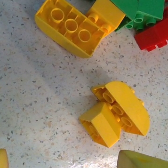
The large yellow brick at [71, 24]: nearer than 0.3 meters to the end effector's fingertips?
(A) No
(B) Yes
B
